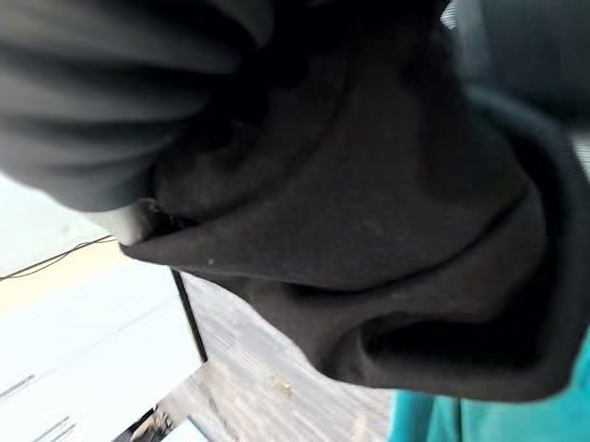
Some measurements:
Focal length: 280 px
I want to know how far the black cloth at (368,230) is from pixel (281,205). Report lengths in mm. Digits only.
19
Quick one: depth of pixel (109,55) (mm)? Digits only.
44
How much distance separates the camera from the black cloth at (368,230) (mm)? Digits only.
58
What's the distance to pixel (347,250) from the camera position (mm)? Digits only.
61
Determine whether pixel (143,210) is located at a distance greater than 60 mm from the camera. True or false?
True
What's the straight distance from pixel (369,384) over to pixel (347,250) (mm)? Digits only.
41
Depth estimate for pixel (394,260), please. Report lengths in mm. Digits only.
60
